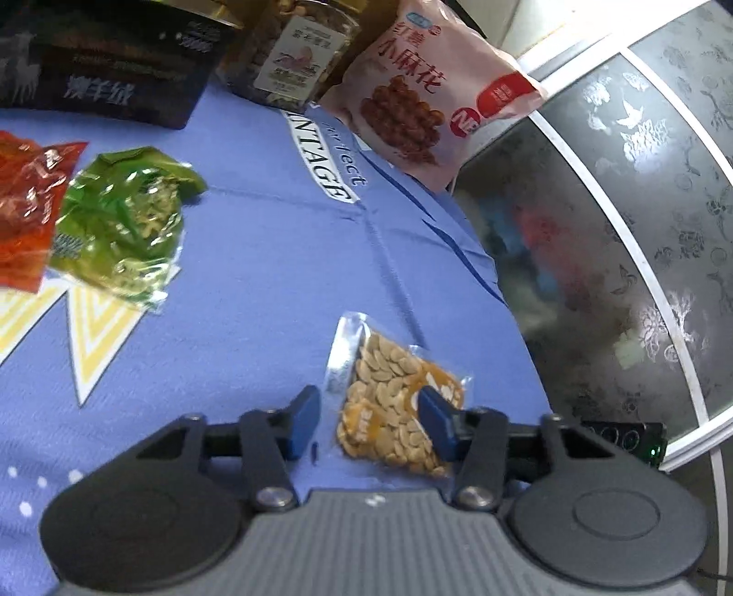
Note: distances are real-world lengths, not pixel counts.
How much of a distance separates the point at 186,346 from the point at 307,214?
5.43 inches

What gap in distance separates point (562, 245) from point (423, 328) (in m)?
0.426

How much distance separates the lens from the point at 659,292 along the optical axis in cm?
42.3

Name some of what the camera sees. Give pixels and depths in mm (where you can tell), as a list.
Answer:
- green snack bag (124, 220): 115 mm
- blue cloth (257, 257): 178 mm
- dark box (106, 64)
- nut jar (298, 51): 251 mm

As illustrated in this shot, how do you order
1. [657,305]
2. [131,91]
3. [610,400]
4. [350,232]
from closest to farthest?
[131,91]
[350,232]
[657,305]
[610,400]

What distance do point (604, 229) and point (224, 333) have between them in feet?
1.943

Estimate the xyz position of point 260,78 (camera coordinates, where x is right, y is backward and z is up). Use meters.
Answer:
(-0.112, -0.263, 0.230)

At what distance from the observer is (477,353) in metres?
0.309

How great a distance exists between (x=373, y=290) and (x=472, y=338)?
0.132 m

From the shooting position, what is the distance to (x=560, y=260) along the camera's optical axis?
21.25 inches

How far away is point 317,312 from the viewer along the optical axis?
0.191 m

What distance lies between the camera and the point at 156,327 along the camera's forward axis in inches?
4.67

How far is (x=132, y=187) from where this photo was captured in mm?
121

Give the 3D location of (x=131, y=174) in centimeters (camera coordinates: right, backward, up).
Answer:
(-11.7, -12.3, 6.7)

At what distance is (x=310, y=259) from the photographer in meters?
0.209

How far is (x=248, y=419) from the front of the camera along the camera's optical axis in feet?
0.296

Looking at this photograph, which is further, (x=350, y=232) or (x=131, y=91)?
(x=350, y=232)

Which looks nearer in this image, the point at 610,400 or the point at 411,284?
the point at 411,284
